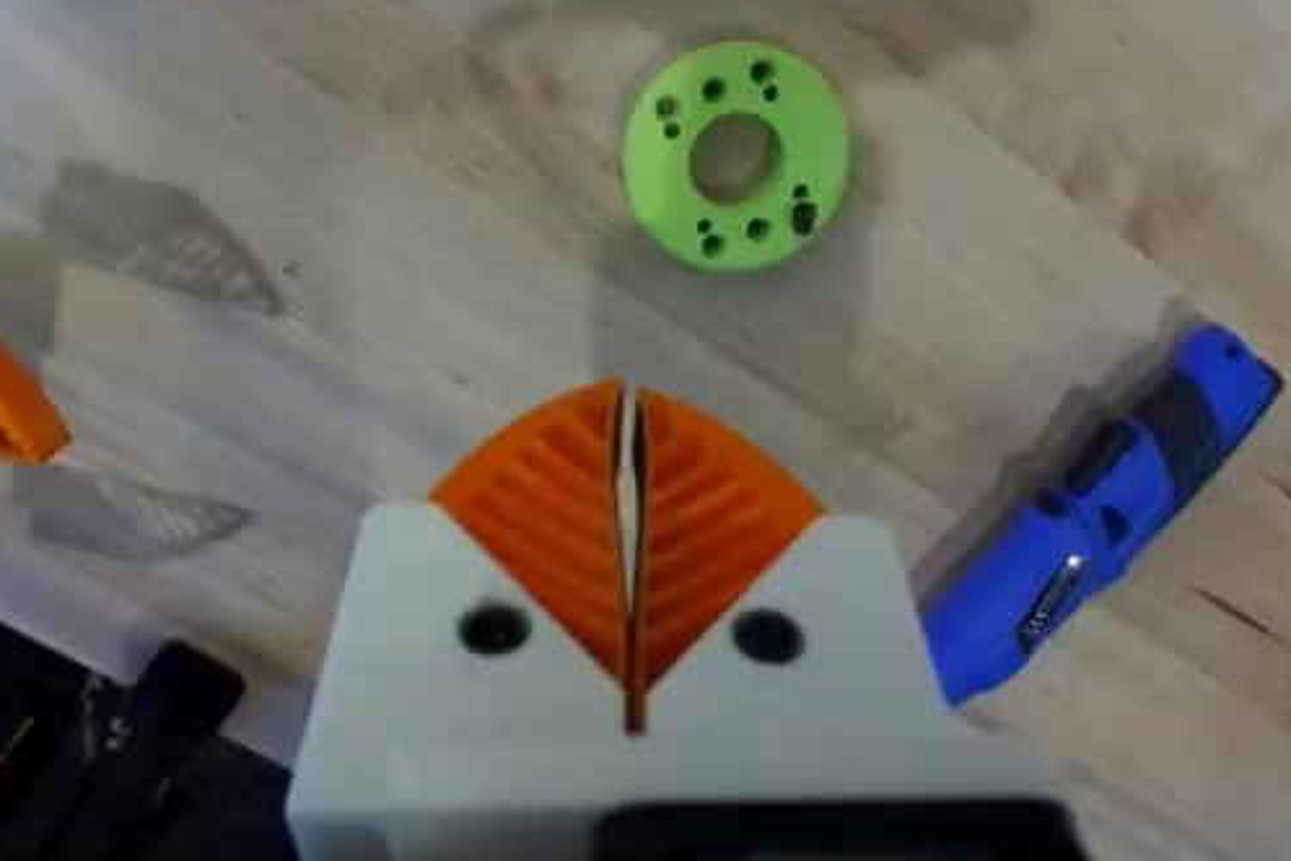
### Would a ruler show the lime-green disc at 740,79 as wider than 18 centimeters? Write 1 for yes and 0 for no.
0

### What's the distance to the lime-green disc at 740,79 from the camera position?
363 millimeters

